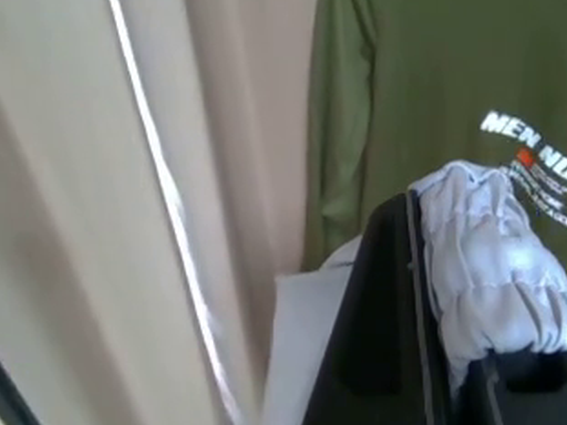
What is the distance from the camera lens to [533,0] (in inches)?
18.67

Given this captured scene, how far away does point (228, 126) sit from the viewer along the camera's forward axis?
646 millimetres

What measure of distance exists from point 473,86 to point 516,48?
0.051 m

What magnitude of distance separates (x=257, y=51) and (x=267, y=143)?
0.109 m

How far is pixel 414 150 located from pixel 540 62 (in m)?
0.150

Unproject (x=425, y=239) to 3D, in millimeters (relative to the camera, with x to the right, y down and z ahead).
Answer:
(28, 5, 114)

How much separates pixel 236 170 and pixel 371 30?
0.751ft

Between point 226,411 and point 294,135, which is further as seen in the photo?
point 226,411

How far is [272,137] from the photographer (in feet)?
2.219

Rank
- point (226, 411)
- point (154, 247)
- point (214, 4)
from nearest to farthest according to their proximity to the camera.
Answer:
point (214, 4), point (154, 247), point (226, 411)

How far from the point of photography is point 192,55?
584mm

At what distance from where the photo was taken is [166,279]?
792 mm

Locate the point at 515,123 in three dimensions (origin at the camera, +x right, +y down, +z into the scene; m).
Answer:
(0.208, -0.081, 0.514)

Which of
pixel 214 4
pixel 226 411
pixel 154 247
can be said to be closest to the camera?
pixel 214 4

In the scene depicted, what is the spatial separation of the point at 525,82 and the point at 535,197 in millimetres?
114

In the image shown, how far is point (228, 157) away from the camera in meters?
0.670

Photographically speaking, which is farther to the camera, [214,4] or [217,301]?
[217,301]

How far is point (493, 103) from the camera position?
51.6cm

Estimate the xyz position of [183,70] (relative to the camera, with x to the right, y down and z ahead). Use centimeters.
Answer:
(-9.2, -13.4, 59.5)

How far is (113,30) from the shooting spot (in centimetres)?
58.4

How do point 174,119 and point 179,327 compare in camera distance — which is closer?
point 174,119

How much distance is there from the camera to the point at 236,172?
68.5 cm

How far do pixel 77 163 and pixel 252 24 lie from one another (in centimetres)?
23.6
